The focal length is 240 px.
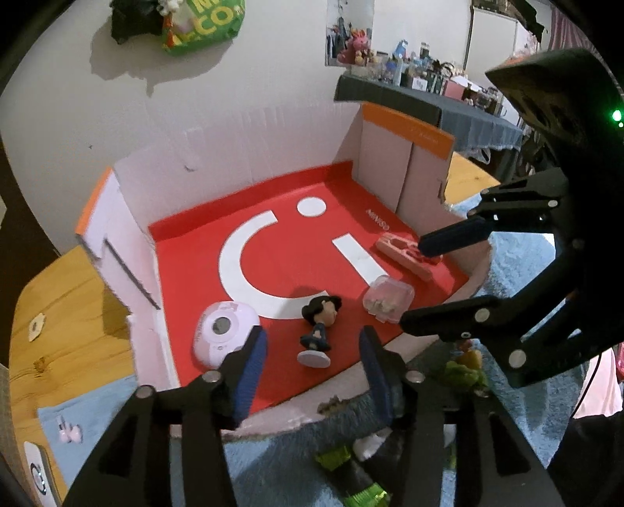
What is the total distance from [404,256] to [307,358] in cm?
12.0

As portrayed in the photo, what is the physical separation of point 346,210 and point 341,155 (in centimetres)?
7.6

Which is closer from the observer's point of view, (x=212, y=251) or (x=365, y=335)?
(x=365, y=335)

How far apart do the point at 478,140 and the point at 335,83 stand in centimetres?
81.1

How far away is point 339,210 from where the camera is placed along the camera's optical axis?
0.258 m

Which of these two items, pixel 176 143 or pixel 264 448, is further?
pixel 176 143

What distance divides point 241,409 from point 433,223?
0.230 m

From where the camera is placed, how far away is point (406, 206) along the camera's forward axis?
0.244m

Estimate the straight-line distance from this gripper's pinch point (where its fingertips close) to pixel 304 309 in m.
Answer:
0.037

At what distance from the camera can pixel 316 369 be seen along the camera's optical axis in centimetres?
15.2

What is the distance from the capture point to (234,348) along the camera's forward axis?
138mm

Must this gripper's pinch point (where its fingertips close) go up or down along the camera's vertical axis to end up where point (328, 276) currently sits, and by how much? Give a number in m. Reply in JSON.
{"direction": "up", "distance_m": 0.030}

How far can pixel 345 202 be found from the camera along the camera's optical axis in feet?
0.876

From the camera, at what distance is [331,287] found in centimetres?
19.7

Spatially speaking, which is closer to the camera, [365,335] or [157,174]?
[365,335]

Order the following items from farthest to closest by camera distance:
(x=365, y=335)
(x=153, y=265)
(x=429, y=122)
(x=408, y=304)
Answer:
(x=429, y=122) → (x=153, y=265) → (x=408, y=304) → (x=365, y=335)

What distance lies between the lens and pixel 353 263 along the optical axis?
0.700 ft

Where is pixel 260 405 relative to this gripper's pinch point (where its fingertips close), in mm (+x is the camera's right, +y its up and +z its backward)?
(-34, -53, -5)

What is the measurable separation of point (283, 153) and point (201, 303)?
6.87 inches

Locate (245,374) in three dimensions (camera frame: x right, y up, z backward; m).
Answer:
(-0.025, -0.039, -0.081)

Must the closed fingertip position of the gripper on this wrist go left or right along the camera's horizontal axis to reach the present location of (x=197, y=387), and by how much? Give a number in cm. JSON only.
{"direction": "left", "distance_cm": 3.9}

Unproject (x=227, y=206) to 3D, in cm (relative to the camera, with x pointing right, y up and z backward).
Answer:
(-9.3, 6.9, -24.3)

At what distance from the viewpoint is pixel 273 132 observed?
8.39 inches

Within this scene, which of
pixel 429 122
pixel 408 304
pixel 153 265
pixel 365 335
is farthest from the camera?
pixel 429 122

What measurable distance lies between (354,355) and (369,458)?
73mm

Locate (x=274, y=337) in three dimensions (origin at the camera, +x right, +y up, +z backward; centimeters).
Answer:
(-2.8, -4.8, -16.8)

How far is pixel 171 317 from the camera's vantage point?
0.578 ft
